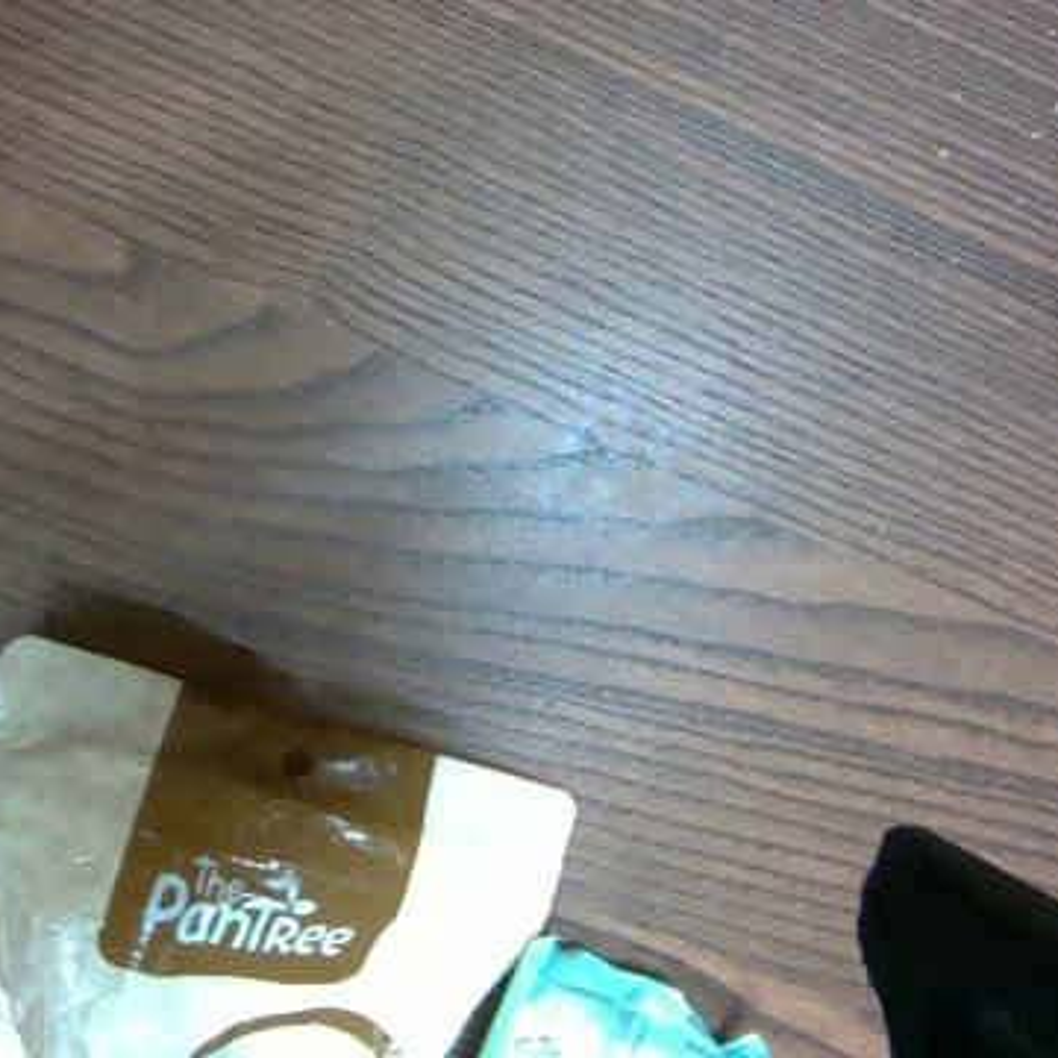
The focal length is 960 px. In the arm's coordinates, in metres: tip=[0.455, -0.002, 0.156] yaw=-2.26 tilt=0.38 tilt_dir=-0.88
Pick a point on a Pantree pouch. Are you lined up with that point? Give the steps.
Pantree pouch: at (263, 880)
Going straight down, the gripper lands at: (350, 609)
Offset right in the image ≈ -0.021 m
Offset up in the image ≈ -0.061 m
Image right, in the arm's axes = (cos(yaw), sin(yaw)) = (cos(-2.26), sin(-2.26)) = (-0.636, -0.772)
Image up, in the arm's axes = (-sin(yaw), cos(yaw)) = (0.772, -0.636)
Move = offset right × image right + offset up × image up = -0.021 × (-0.636, -0.772) + (-0.061) × (0.772, -0.636) = (-0.034, 0.055) m
Target = tip + move = (0.455, -0.002) + (-0.034, 0.055) = (0.421, 0.053) m
Distance to move = √((-0.034)² + 0.055²) = 0.065 m
Lined up (within 0.02 m)? 0.065 ≥ 0.02, so no
